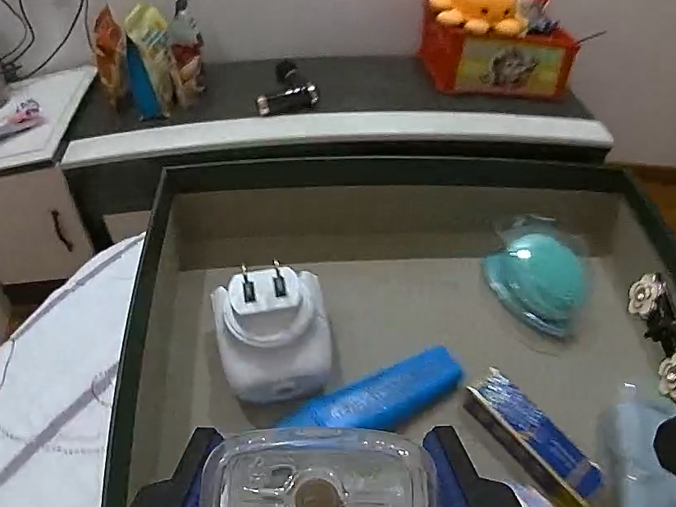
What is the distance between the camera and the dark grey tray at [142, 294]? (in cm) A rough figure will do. 21 centimeters
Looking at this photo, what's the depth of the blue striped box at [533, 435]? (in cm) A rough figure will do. 20 centimeters
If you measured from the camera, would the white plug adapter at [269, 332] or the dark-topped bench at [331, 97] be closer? the white plug adapter
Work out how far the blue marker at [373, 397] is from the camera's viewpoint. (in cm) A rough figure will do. 21 centimeters
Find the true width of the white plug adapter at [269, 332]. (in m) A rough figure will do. 0.05 meters
